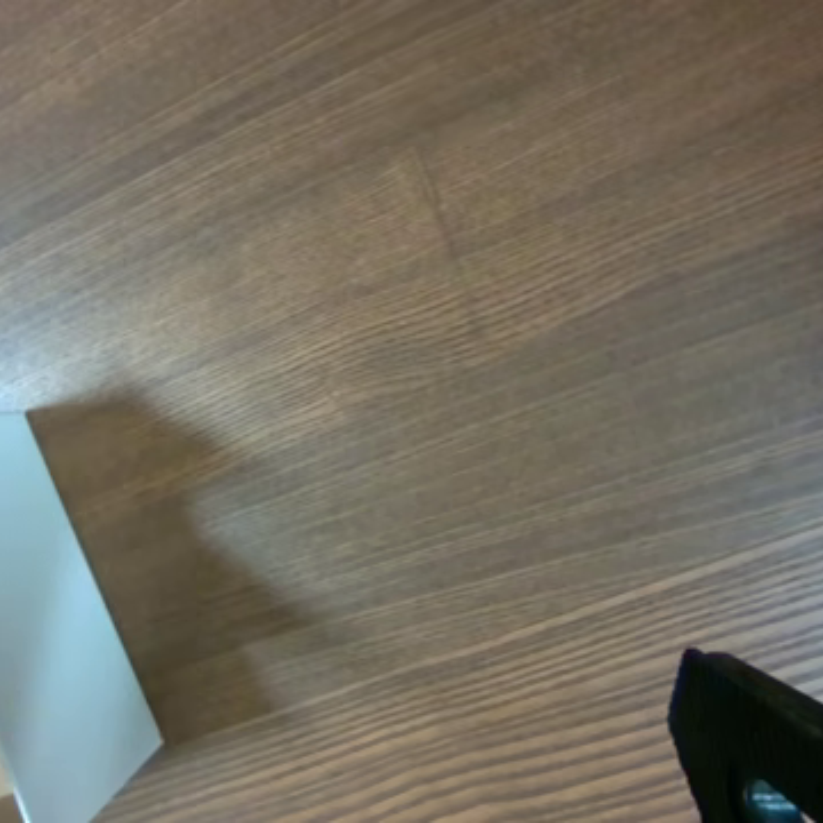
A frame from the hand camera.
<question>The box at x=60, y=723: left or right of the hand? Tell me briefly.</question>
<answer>My answer: left.</answer>
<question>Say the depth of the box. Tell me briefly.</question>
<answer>Estimated at 31.2 cm.</answer>
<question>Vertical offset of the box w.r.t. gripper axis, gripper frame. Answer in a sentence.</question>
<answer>I'd say 18.0 cm down.</answer>
